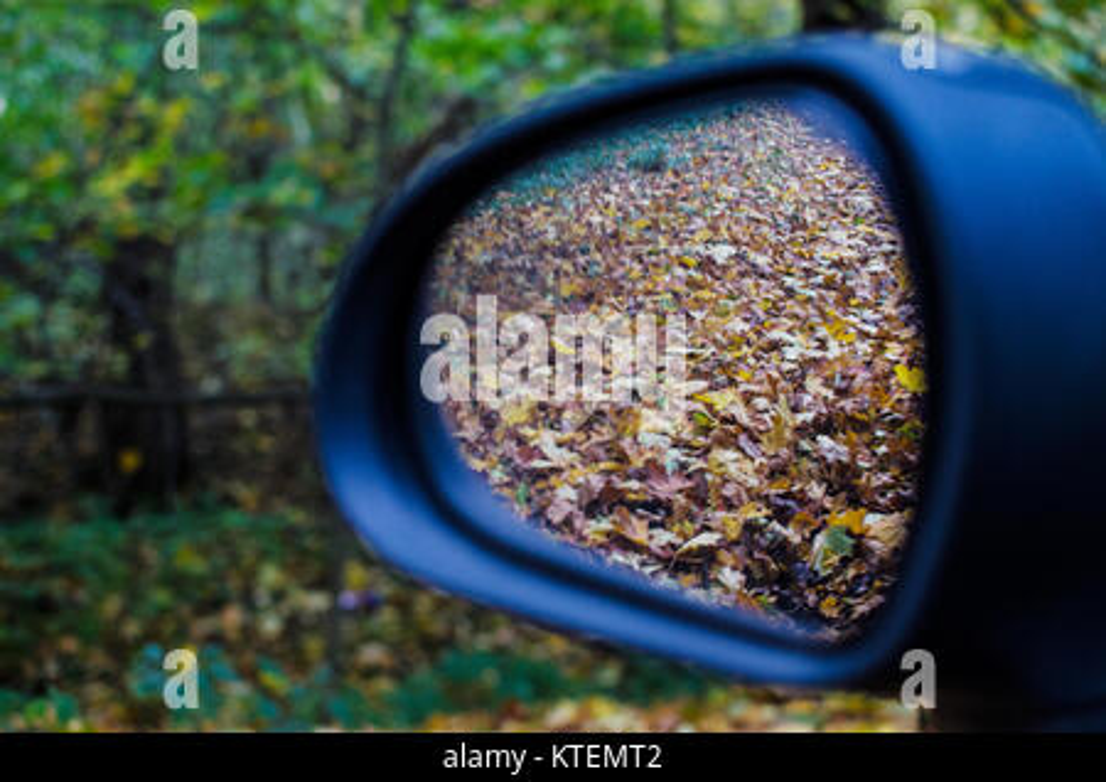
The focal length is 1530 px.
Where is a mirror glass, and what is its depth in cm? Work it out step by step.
Pixel: (694, 355)
Edge pixels: (537, 163), (886, 596)
Apparent size = √((886 − 537)² + (596 − 163)²) = 556 px
True size ≈ 17.0 cm
Distance from the camera = focal length × true size ÷ apparent size = 1530 × 17.0 ÷ 556 = 46.8 cm
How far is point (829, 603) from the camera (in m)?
0.433
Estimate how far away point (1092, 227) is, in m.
0.369
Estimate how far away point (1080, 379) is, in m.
0.361
